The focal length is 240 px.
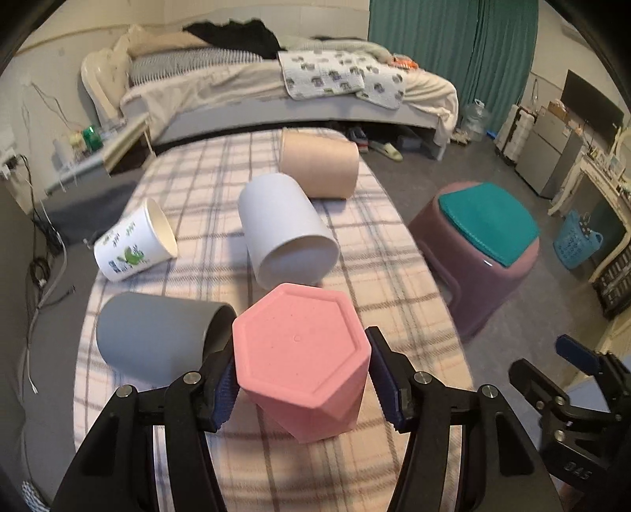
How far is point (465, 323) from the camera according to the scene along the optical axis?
0.403 metres

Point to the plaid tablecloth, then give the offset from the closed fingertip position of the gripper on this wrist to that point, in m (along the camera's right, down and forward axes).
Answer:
(367, 276), offset (0.060, -0.029, 0.101)

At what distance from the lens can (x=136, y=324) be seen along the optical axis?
12.5cm

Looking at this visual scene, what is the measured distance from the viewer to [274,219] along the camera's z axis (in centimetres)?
18.1

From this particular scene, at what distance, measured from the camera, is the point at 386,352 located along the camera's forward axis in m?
0.087

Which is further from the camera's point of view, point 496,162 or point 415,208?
point 496,162

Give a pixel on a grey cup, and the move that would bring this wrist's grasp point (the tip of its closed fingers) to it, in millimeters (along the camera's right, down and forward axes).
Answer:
[153, 335], offset (-92, 5, -8)

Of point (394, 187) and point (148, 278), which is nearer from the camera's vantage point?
point (148, 278)

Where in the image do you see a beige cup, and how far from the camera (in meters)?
(320, 164), 0.242 meters

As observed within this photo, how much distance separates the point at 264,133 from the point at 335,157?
0.271 meters

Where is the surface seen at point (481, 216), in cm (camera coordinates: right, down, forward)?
(33.3, -10.1, 36.6)

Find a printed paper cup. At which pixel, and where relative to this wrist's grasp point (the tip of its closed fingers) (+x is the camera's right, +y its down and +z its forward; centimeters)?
(133, 244), offset (-16.4, -5.9, 5.8)

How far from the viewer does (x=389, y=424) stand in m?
0.150

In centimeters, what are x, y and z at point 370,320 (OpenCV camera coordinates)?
(5.6, 4.4, 20.4)

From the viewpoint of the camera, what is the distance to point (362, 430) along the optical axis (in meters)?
0.148

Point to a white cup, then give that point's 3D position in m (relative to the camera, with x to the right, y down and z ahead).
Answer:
[283, 232], at (-0.016, -0.026, 0.171)

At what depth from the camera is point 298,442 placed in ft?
0.472

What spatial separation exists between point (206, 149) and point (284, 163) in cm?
26.2

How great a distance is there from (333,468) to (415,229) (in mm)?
436

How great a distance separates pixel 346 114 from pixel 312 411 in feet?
4.509

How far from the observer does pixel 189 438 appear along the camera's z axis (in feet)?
0.156

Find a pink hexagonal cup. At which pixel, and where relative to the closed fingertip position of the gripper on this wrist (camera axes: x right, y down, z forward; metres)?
[301, 358], offset (-0.001, -0.005, -0.052)

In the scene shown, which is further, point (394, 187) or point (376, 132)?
point (376, 132)
